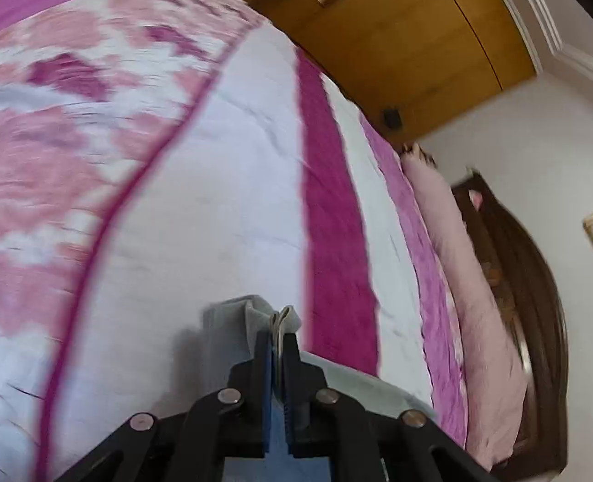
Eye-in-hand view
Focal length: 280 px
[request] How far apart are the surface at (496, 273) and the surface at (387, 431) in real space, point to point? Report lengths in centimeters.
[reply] Around 176.2 centimeters.
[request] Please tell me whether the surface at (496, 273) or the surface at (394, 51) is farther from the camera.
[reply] The surface at (394, 51).
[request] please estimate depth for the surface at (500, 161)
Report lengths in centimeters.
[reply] Around 181.8 centimeters.
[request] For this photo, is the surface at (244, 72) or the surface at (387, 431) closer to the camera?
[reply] The surface at (387, 431).
